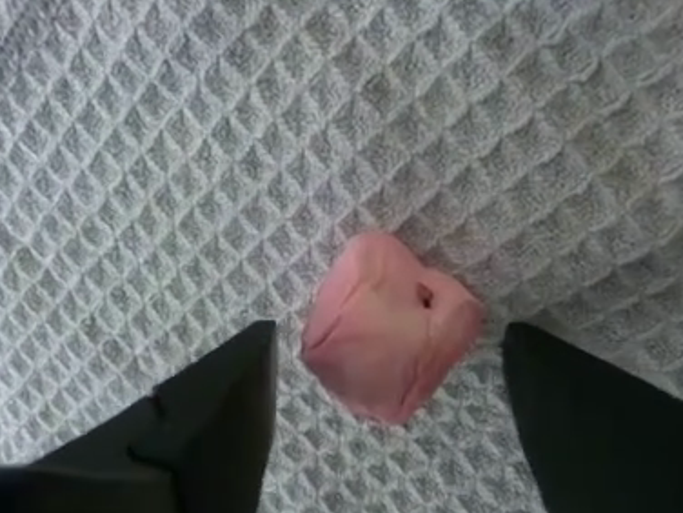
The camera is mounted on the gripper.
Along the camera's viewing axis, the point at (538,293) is 4.0 in out.
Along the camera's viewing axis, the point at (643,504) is 2.6 in out.
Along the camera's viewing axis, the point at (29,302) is 5.4 in out.
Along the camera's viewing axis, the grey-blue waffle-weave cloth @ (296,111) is 4.1 in out.
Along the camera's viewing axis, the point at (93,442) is 2.5 in out.
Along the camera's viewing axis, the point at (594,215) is 3.7 in out.
